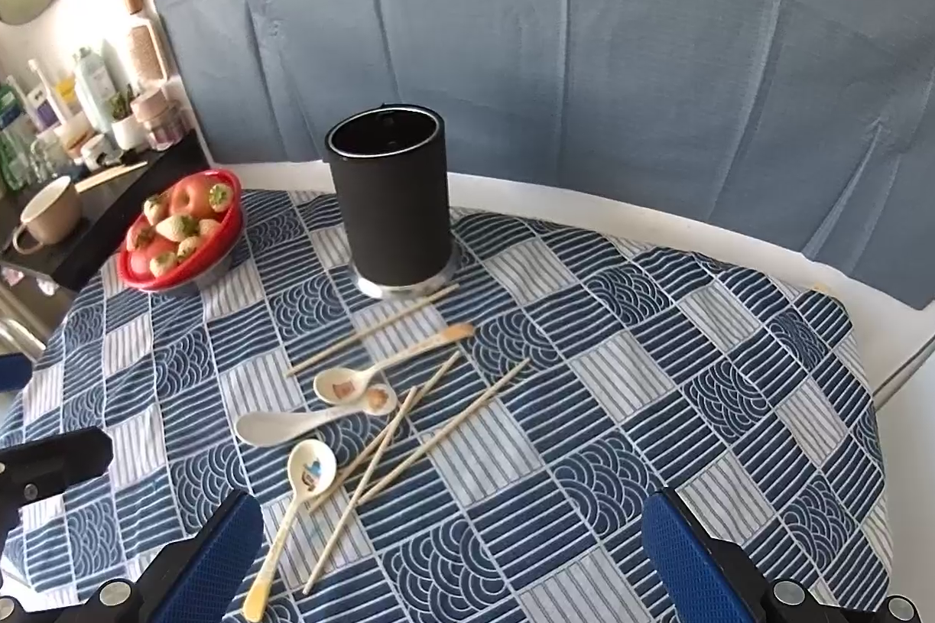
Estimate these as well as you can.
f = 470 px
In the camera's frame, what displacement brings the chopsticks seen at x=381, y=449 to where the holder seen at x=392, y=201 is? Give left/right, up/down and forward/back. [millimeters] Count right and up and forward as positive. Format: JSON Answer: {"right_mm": 5, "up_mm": 208, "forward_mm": 25}
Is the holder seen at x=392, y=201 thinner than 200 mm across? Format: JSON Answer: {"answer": true}
